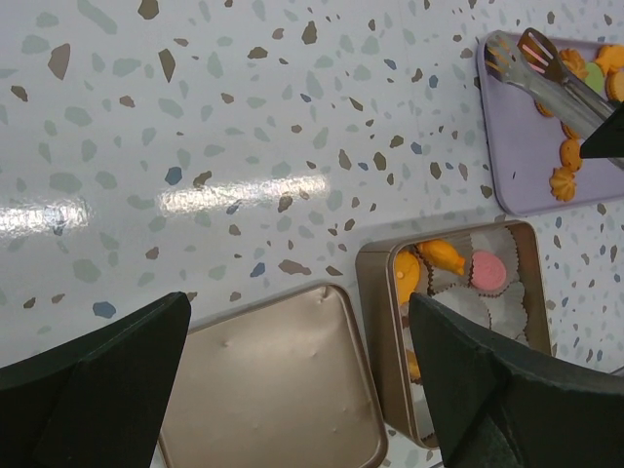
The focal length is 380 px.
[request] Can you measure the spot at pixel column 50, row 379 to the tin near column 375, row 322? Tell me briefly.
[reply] Close to 29.8 centimetres.
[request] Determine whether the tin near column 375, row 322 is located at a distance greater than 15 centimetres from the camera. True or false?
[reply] true
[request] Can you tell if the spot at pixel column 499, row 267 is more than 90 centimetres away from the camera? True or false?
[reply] false
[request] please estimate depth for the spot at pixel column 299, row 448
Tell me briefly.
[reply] The spot at pixel column 299, row 448 sits about 33.5 centimetres away.
